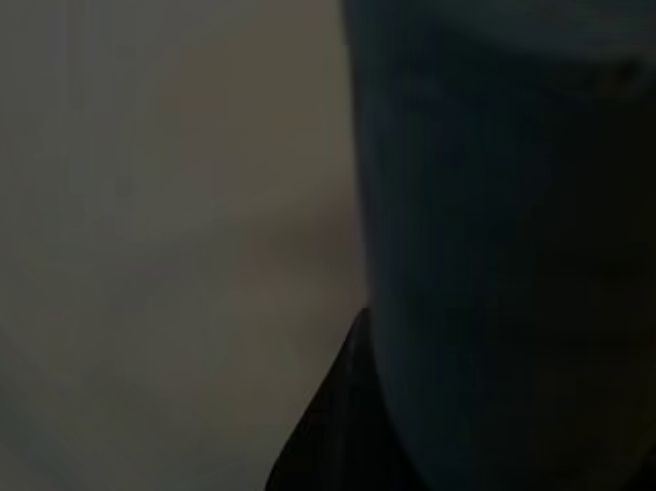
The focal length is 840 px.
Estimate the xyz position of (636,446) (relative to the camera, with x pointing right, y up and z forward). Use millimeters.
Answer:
(25, -16, 65)

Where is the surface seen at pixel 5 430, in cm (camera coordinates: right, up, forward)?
(-18.1, -10.5, 51.0)

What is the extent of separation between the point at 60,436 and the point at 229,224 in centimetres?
24.4

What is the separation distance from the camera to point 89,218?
0.34 meters

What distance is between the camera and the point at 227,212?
1.060 ft

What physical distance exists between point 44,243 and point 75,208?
31mm

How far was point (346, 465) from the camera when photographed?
66mm

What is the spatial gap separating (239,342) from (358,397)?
328mm

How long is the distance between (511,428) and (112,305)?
34.2cm

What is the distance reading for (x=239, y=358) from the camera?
40.7cm

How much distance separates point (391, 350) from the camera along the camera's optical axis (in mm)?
65

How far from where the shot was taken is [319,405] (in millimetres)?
73

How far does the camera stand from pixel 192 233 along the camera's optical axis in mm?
337

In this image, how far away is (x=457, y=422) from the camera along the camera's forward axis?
63mm

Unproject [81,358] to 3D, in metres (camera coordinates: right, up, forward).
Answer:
(-0.118, -0.054, 0.430)

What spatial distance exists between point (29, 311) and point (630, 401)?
14.77 inches

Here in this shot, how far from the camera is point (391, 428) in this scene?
0.227ft
